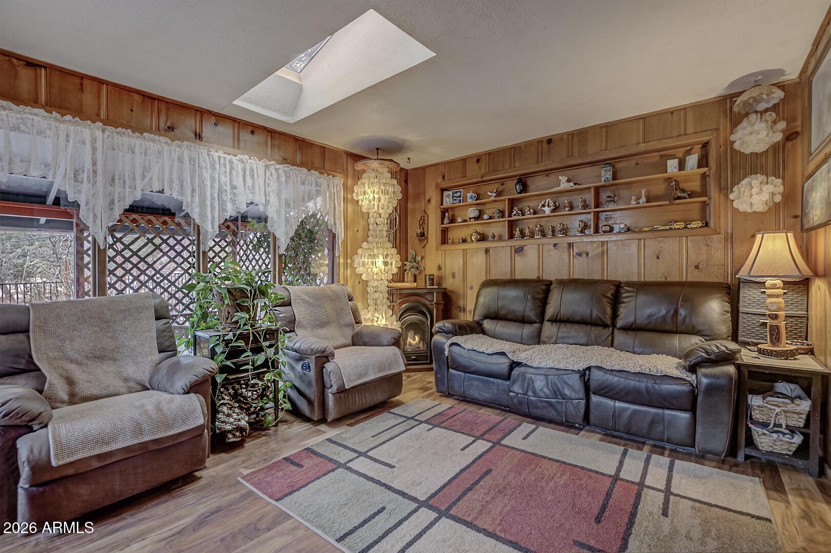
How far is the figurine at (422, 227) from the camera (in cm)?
425.8
